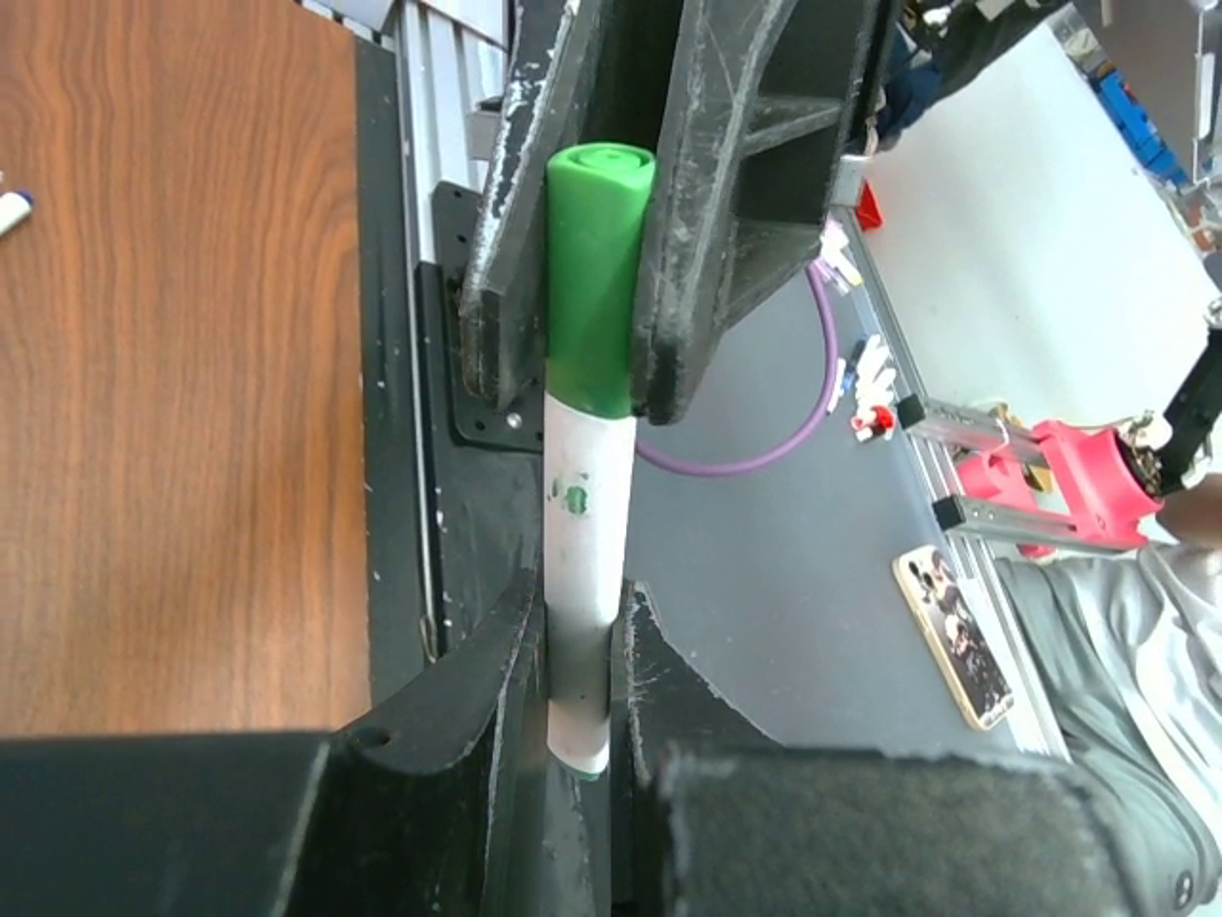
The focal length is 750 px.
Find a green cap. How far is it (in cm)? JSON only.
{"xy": [600, 182], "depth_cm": 8.0}
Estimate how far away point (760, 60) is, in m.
0.086
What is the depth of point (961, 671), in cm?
60.7
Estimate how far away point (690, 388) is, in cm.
8.4
